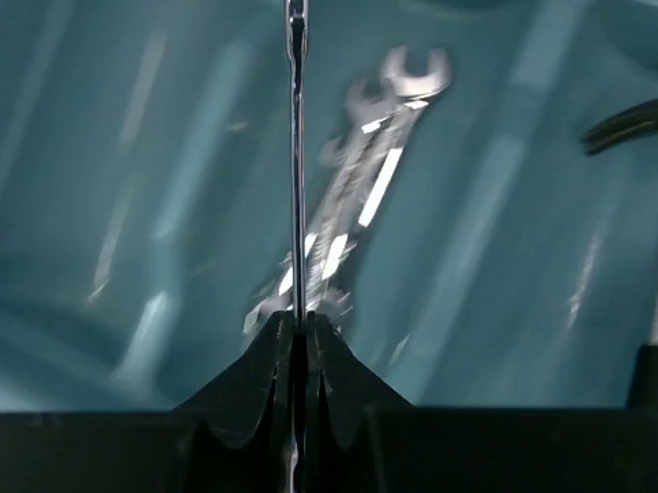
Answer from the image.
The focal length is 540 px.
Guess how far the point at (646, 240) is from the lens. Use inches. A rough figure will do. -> 10 in.
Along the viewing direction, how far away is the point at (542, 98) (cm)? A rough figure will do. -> 25 cm.
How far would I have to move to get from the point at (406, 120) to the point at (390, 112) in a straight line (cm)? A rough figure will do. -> 1 cm.
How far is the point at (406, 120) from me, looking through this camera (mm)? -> 275 mm.
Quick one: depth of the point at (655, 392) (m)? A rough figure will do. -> 0.20 m.
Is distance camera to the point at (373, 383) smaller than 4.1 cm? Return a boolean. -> False
